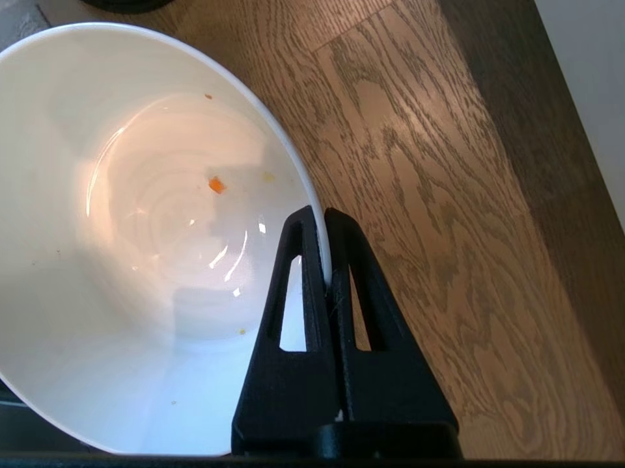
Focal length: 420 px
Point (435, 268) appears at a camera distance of 24in.
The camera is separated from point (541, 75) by 20in.
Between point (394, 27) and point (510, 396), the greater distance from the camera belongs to point (510, 396).
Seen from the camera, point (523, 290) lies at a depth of 24in.
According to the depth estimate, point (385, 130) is 21in from the camera.
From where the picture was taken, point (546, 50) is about 20in away.
